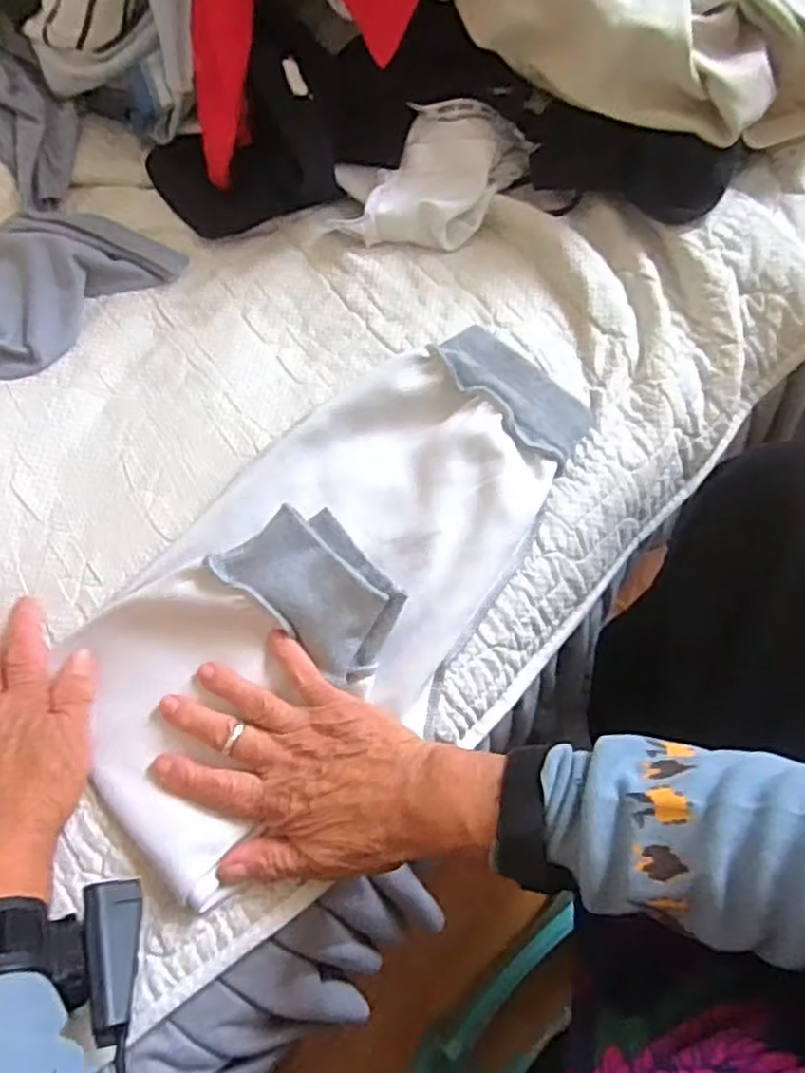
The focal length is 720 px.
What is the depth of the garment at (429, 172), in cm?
56.5
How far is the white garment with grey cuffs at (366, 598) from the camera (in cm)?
45.6
